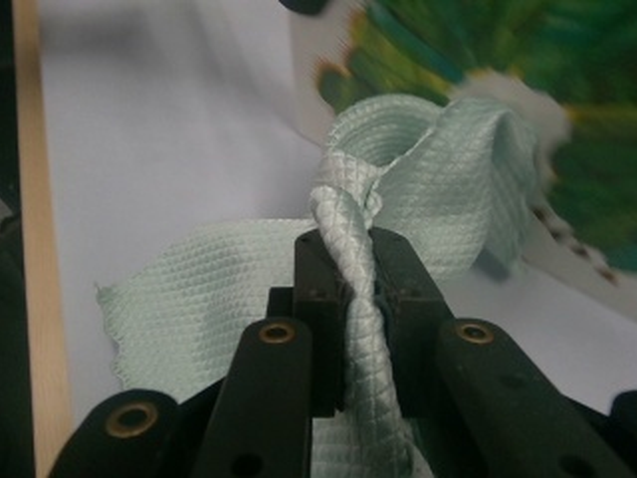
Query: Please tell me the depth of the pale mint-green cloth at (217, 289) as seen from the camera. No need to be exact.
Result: ~14 cm
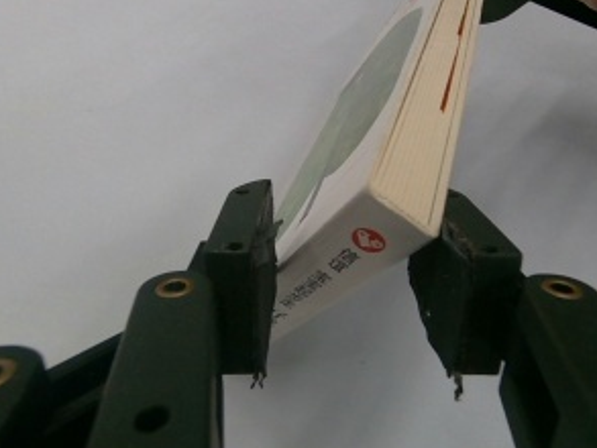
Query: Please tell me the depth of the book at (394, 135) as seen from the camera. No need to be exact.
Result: ~9 cm
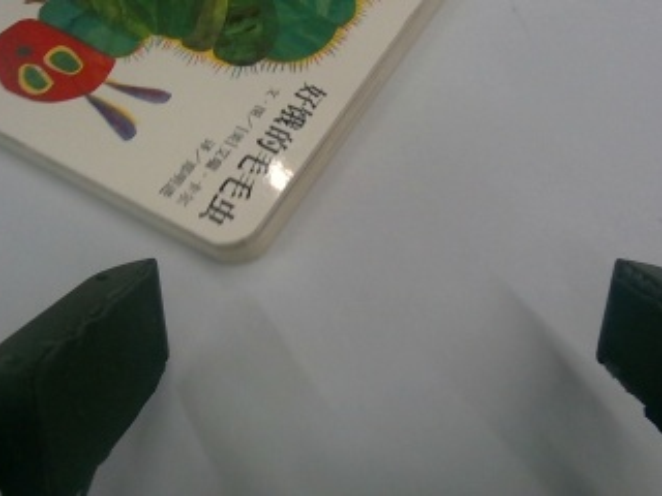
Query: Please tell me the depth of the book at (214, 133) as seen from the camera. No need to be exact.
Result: ~12 cm
